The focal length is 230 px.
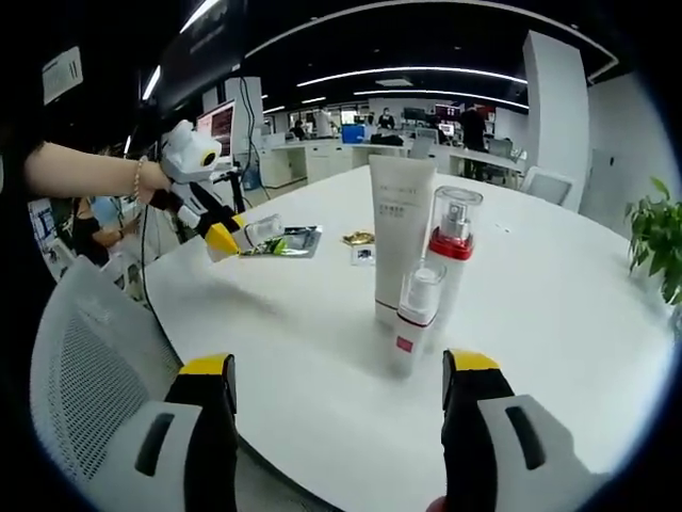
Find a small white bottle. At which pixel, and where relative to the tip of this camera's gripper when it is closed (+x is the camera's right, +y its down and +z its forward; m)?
(416, 320), offset (0.047, -0.008, 0.029)

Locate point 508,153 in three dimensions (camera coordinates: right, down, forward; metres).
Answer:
(2.854, -1.732, 2.658)

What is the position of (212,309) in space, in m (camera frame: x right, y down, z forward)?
(-0.191, 0.081, 0.299)

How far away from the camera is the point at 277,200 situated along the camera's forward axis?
725 millimetres

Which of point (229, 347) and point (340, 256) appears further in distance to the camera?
point (340, 256)

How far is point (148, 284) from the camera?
0.360m

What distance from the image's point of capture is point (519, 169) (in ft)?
5.495

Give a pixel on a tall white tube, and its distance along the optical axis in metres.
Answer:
[401, 254], 0.206 metres

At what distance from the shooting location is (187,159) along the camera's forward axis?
226mm

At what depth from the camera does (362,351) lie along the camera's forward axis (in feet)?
0.763

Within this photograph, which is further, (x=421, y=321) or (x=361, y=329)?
(x=361, y=329)

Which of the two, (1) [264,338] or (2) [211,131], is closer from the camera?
(1) [264,338]

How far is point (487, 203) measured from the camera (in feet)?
2.012

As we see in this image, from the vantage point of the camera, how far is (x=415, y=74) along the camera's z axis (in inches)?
151.58

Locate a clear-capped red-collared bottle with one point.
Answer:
(451, 251)

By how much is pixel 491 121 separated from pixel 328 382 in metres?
6.664

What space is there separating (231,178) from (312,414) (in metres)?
0.757

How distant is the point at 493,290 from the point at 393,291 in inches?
7.55

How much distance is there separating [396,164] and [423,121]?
5.527 meters

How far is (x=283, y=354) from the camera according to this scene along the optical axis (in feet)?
0.767
